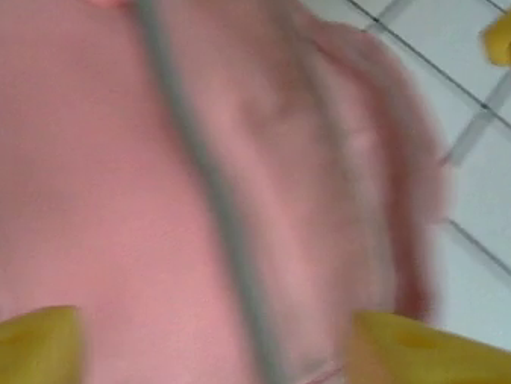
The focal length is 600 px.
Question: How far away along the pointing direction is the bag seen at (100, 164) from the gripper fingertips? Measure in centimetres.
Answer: 14.5cm

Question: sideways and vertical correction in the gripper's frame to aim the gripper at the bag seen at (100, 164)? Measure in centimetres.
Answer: 4.5cm left; 5.4cm down

